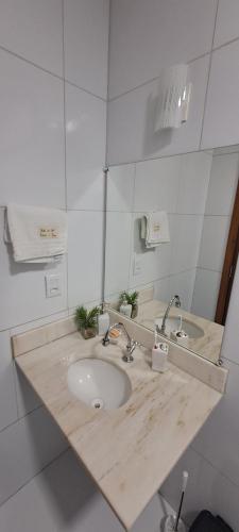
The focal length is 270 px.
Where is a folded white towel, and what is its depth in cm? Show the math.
Pixel: (36, 233)
Opposite edges: (5, 216), (66, 249)
Size in pixels = sqrt((66 - 5)**2 + (249 - 216)**2) = 69 px
Actual size ~ 29.7 cm
Depth = focal length * actual size / size in pixels = 270 * 29.7 / 69 = 116.2 cm
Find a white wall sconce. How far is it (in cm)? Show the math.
Pixel: (173, 98)
Opposite edges: (168, 128), (178, 65)
Size in pixels = sqrt((178 - 168)**2 + (128 - 65)**2) = 64 px
Actual size ~ 23.8 cm
Depth = focal length * actual size / size in pixels = 270 * 23.8 / 64 = 100.4 cm
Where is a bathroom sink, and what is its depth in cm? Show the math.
Pixel: (99, 383)
Opposite edges: (68, 371), (130, 395)
Size in pixels = sqrt((130 - 68)**2 + (395 - 371)**2) = 66 px
Actual size ~ 31.0 cm
Depth = focal length * actual size / size in pixels = 270 * 31.0 / 66 = 126.8 cm
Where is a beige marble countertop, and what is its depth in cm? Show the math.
Pixel: (123, 430)
Opposite edges: (26, 336), (174, 464)
Size in pixels = sqrt((174 - 26)**2 + (464 - 336)**2) = 196 px
Actual size ~ 70.1 cm
Depth = focal length * actual size / size in pixels = 270 * 70.1 / 196 = 96.6 cm
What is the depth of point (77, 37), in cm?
118.9
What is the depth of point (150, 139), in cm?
119.5
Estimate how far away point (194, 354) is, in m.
1.178
